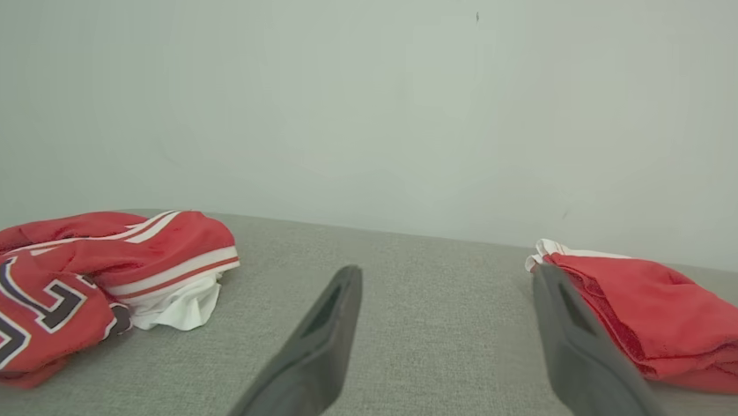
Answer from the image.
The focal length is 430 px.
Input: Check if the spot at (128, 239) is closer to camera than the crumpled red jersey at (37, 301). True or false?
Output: false
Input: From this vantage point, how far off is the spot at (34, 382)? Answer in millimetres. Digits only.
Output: 248
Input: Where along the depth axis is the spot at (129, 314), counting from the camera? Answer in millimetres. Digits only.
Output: 303
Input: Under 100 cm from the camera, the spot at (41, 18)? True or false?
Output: true
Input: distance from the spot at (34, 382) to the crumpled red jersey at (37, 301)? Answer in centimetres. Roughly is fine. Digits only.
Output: 4
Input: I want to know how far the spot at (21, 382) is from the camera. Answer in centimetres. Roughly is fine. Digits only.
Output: 24
